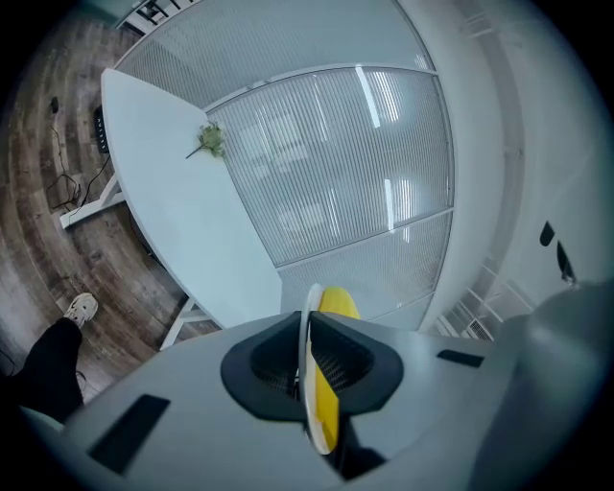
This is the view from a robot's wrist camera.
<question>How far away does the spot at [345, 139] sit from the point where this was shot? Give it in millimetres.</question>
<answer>roughly 694 mm</answer>
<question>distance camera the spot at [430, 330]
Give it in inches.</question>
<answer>roughly 82.8 in</answer>
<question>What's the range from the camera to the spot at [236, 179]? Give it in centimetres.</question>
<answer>roughly 73.2 cm</answer>
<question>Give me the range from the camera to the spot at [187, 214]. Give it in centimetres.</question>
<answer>roughly 35.8 cm</answer>
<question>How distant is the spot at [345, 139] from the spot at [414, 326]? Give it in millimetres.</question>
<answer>roughly 2812 mm</answer>
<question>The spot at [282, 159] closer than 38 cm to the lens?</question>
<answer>nope</answer>
